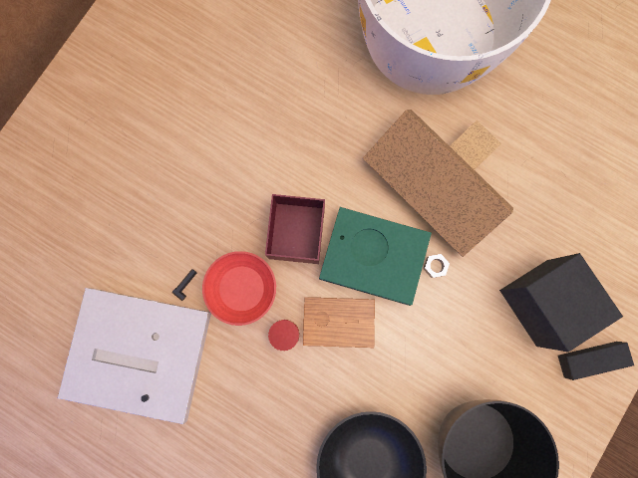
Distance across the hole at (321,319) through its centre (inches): 0.7
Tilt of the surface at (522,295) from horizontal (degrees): 90
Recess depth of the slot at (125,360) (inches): 0.4
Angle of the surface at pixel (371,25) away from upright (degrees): 3
